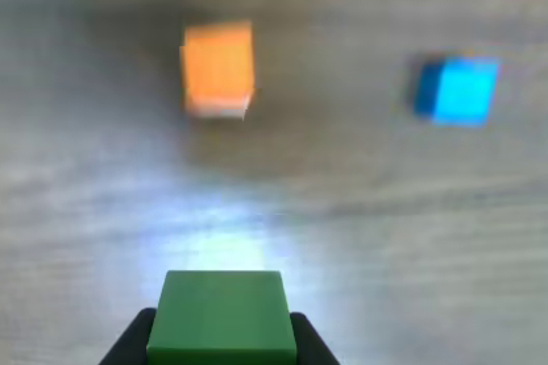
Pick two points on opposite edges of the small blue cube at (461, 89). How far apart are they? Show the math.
Physical span ≈ 4.0 cm
Opposite edges: (413, 86), (493, 92)
Apparent span = √((493 − 413)² + (92 − 86)²) = 80 px
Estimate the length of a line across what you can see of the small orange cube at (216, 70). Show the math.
Physical span ≈ 3.2 cm
Opposite edges: (182, 73), (254, 68)
Apparent span = √((254 − 182)² + (73 − 68)²) = 72 px
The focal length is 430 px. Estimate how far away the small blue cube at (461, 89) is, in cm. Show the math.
Depth = focal length × physical span ÷ apparent span = 430 × 4.0 ÷ 80 = 21.5 cm
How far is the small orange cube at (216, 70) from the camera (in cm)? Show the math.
Depth = focal length × physical span ÷ apparent span = 430 × 3.2 ÷ 72 = 19.1 cm
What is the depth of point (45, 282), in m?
0.274
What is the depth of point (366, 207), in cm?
25.4
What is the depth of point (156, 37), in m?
0.240
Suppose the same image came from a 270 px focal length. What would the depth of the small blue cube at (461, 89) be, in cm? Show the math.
Depth = focal length × physical span ÷ apparent span = 270 × 4.0 ÷ 80 = 13.5 cm
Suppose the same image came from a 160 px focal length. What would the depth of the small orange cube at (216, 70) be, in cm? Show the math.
Depth = focal length × physical span ÷ apparent span = 160 × 3.2 ÷ 72 = 7.1 cm
